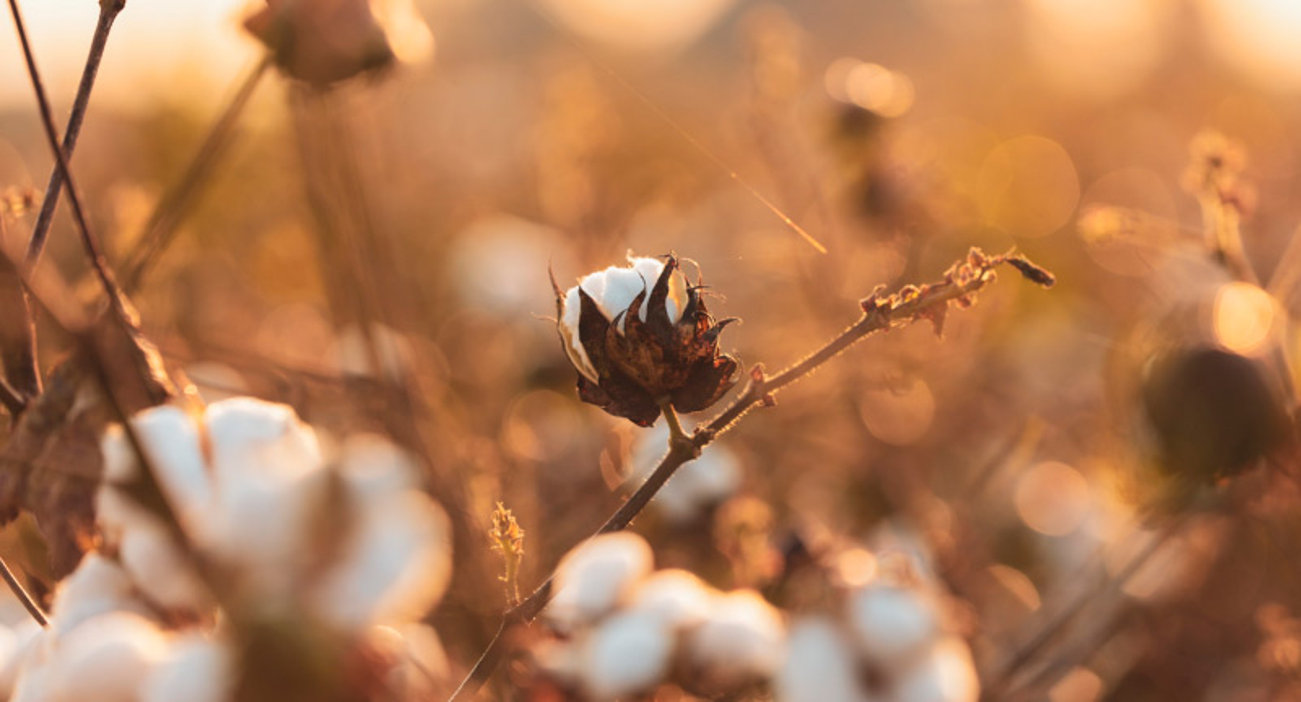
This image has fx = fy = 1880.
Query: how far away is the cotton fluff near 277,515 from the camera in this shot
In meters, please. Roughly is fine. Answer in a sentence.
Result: Measured from the camera, the cotton fluff near 277,515 is 0.39 m away.
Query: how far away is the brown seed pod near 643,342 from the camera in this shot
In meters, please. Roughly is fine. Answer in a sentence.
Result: Measured from the camera, the brown seed pod near 643,342 is 0.43 m away.
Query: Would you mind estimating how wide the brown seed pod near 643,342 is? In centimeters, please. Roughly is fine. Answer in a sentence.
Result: A gripper closing on the brown seed pod near 643,342 needs an opening of about 4 cm.
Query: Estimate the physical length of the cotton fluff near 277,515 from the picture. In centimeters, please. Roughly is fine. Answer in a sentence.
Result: The actual length of the cotton fluff near 277,515 is close to 8 cm.
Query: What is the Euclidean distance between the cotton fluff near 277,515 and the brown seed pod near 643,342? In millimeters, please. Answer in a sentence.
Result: The real-world distance between the cotton fluff near 277,515 and the brown seed pod near 643,342 is approximately 92 mm.
